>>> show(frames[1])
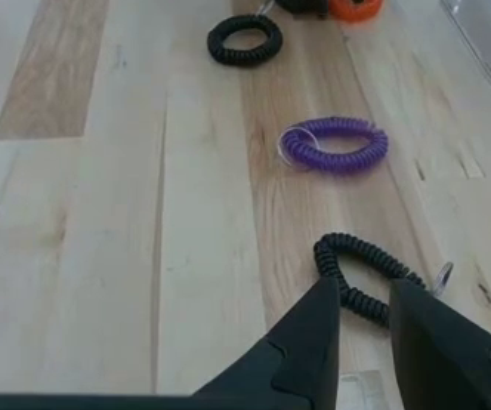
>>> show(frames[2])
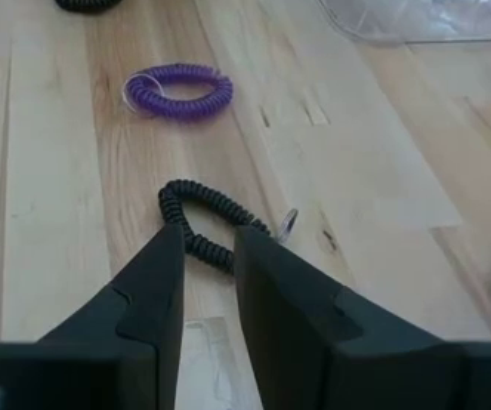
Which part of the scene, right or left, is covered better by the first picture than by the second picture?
Left

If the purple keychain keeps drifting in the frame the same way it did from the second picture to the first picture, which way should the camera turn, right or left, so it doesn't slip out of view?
Right

